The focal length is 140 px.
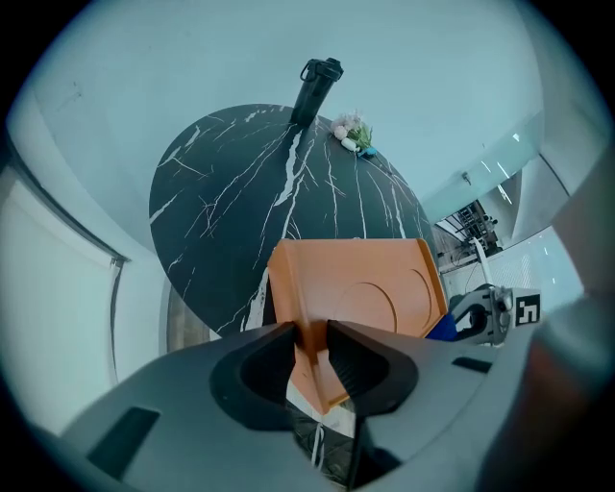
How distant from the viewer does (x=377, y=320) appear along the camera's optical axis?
0.411ft

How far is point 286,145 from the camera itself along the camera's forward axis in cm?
29.5

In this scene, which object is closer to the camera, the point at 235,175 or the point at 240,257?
the point at 240,257

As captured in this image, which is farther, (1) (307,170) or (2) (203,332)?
(1) (307,170)

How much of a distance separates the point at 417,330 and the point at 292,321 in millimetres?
153

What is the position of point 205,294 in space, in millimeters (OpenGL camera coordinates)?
(-114, -49, -135)

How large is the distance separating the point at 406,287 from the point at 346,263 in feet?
0.29

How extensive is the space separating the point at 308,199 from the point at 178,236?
0.21 metres

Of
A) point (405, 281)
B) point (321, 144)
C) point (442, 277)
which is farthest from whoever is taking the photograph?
point (442, 277)

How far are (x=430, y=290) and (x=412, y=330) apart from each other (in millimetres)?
87

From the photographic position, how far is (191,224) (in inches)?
6.07

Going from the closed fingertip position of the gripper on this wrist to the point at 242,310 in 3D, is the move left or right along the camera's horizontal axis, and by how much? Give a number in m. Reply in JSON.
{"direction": "left", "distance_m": 0.082}

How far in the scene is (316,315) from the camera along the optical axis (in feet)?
0.35

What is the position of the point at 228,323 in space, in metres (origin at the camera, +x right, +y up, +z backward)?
(-0.087, -0.080, -0.134)

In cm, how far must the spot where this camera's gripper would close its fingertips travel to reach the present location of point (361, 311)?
4.2

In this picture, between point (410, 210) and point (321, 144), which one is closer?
point (321, 144)

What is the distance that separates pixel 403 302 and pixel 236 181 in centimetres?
28.5

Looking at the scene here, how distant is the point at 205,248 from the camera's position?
15.2 cm

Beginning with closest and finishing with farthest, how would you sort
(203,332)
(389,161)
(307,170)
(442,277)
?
(203,332), (307,170), (389,161), (442,277)

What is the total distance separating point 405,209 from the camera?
0.42 metres

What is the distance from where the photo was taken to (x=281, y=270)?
121 millimetres

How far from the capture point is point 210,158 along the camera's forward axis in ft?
0.66

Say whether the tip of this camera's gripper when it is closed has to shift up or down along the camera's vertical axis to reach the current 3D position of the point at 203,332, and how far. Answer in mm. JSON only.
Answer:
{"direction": "down", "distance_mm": 33}

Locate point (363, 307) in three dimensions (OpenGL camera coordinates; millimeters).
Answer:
(50, -54, -125)

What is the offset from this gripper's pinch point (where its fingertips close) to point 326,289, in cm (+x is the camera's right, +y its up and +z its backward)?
(0.6, 2.0, -0.8)

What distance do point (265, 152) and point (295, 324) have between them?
30.9cm

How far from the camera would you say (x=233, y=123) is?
0.26 meters
